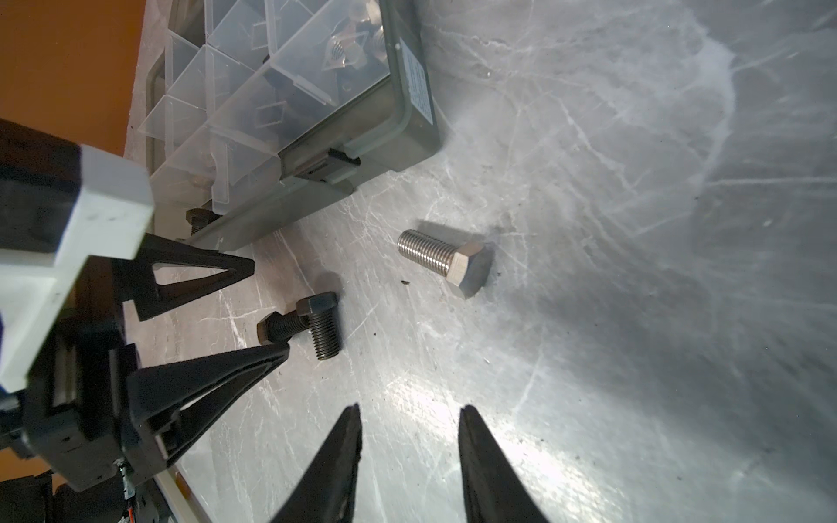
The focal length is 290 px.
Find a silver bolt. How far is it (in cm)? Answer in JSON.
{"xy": [463, 264], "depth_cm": 13.4}
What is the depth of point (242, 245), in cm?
27.1
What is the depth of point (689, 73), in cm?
11.4
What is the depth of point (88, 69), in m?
0.468
